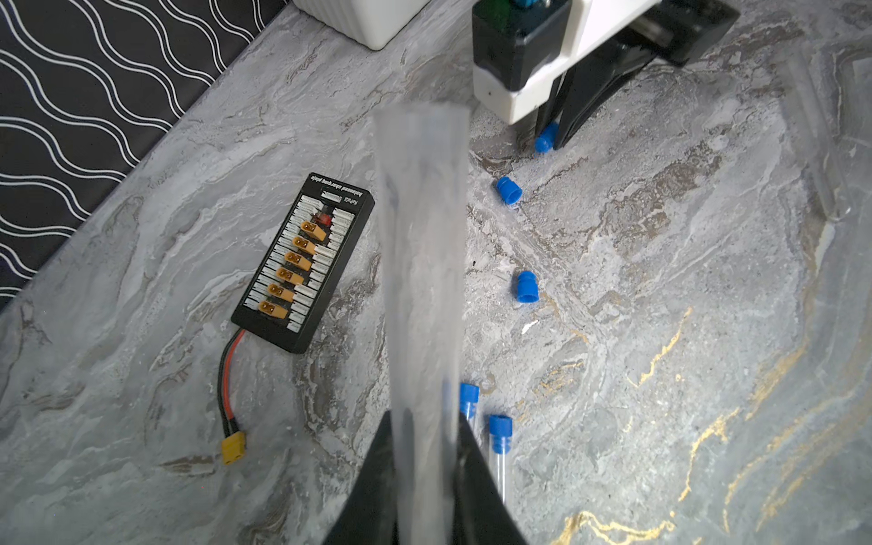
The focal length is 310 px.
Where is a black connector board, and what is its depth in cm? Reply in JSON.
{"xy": [283, 305], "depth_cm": 25.2}
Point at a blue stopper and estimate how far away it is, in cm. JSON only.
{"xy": [510, 191], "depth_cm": 25.9}
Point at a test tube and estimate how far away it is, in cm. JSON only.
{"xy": [501, 423], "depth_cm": 20.4}
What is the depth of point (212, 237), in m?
0.307
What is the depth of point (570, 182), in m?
0.263
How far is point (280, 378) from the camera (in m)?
0.249
